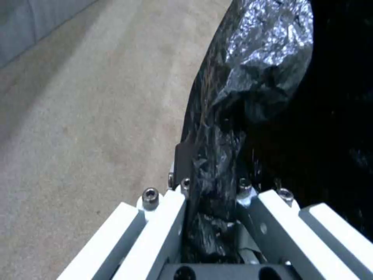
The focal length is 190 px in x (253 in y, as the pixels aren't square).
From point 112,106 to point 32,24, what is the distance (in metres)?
0.282

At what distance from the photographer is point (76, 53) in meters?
0.617

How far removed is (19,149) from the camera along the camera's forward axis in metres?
0.441

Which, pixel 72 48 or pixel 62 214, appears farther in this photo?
pixel 72 48

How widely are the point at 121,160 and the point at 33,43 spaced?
0.397m

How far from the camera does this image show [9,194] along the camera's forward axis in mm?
396

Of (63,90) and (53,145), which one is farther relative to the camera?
(63,90)

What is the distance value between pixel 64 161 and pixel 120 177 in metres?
0.134

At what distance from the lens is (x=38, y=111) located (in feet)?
1.620

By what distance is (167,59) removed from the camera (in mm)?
740

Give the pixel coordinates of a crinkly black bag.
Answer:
[264,78]

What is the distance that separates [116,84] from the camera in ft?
2.005

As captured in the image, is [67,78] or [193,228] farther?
[67,78]

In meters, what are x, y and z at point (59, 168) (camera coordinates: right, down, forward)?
(-0.303, 0.051, 0.449)

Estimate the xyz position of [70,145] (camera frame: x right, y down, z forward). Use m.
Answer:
(-0.295, 0.010, 0.481)

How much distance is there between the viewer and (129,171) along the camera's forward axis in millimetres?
498

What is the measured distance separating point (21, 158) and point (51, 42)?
1.047 ft

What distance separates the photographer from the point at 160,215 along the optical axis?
0.265ft
